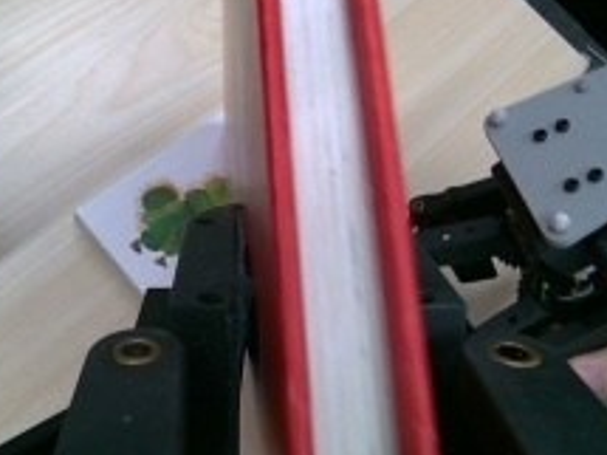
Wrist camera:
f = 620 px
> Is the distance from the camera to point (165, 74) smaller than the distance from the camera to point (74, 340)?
No
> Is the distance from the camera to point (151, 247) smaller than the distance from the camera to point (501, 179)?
No
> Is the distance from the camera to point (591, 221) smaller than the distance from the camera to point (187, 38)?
Yes
